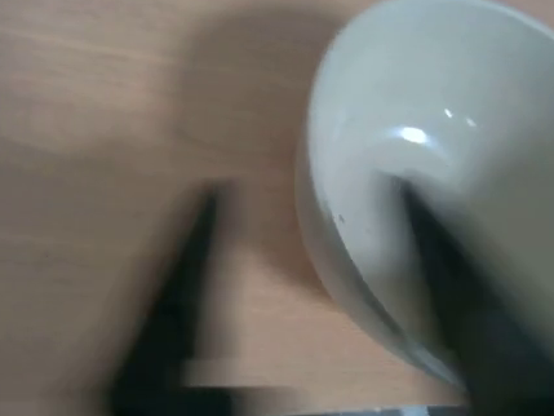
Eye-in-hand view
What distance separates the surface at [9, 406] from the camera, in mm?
about 146 mm
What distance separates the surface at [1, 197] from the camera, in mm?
about 148 mm
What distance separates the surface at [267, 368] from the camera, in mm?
about 172 mm
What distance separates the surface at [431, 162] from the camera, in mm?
about 206 mm
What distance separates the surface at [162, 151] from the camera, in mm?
about 171 mm
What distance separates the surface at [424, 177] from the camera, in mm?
about 205 mm
